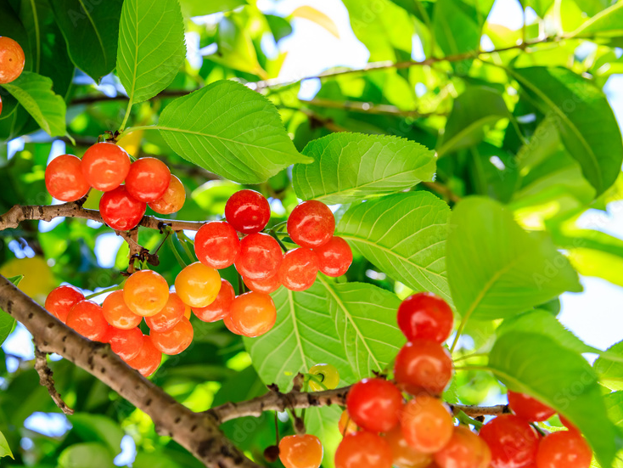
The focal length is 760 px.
Which is farther out, the green leaf at (228, 132) or the cluster of cherries at (434, 430)? Reply in plain English.
Answer: I'd go with the green leaf.
What's the z-distance of the cherry at (510, 442) from the camera? Give it in millimetres. Reply in plain English.
Answer: Roughly 253 millimeters from the viewpoint.
distance camera the spot at (424, 374)
Give it in millimetres. Reply in plain English.
Answer: About 236 millimeters from the camera.
Tell me how far into the scene the spot at (503, 251) sits, measured from the camera. Give it in millimetres. Reply in plain English.
Answer: Depth: 235 millimeters.
